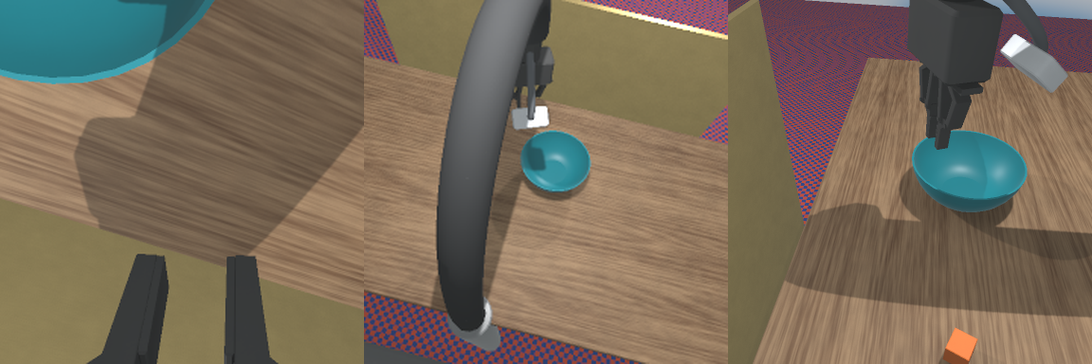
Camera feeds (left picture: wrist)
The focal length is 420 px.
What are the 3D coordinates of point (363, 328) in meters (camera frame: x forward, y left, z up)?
(0.756, -0.341, -0.276)

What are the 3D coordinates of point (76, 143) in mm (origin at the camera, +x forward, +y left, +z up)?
(288, 70, 26)

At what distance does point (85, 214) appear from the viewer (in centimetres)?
32.9

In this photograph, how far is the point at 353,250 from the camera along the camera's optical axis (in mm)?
330

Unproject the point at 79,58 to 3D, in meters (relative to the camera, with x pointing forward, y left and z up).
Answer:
(0.195, 0.046, 0.056)

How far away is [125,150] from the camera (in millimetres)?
288

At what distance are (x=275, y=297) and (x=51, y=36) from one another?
0.641 meters

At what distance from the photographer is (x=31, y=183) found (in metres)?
0.314

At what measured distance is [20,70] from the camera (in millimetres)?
190

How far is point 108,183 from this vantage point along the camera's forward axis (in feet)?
1.009

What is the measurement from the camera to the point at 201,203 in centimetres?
31.2

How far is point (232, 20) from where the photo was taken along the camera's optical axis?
0.741 feet

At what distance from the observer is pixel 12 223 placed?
25.87 inches
